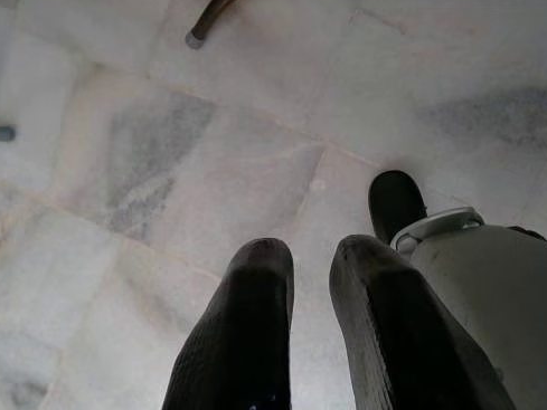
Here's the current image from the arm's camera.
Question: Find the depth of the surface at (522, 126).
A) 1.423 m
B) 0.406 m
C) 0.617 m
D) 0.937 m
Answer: C)

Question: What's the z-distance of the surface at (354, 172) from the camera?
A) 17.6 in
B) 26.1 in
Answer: B)

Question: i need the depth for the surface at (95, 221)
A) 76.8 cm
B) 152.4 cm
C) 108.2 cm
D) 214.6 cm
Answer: A)

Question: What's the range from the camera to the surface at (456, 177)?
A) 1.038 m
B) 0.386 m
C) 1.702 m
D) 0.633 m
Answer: D)

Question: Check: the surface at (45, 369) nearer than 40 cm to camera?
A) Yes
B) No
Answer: B)

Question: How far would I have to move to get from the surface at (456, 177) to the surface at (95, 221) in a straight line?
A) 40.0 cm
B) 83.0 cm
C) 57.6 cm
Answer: C)

